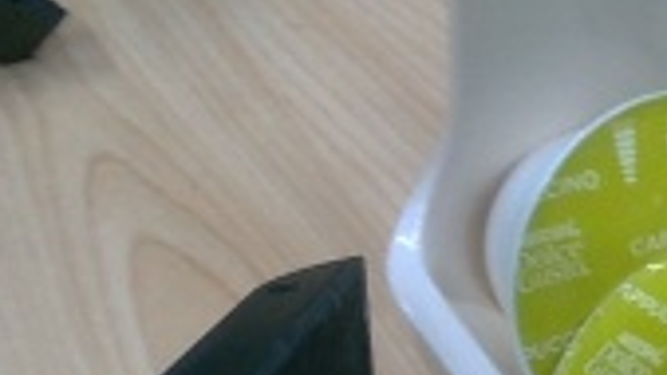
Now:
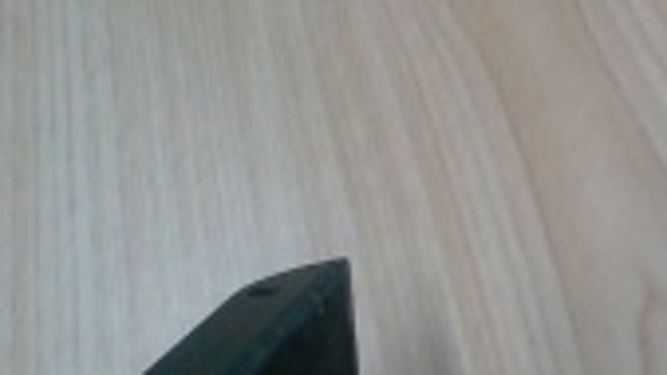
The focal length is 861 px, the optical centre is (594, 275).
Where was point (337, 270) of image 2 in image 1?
on the gripper
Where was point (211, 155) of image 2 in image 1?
out of view
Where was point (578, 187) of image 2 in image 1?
out of view
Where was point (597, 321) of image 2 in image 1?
out of view
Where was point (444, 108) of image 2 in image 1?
out of view
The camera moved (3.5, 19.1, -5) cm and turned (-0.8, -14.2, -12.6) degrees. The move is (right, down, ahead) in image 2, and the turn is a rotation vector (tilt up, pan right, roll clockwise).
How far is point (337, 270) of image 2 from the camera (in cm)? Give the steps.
In image 1: it moves with the camera, so can't triangulate
Estimated depth ≈ 9.0 cm
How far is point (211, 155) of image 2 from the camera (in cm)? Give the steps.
In image 1: out of view, so can't triangulate
Estimated depth ≈ 14.1 cm
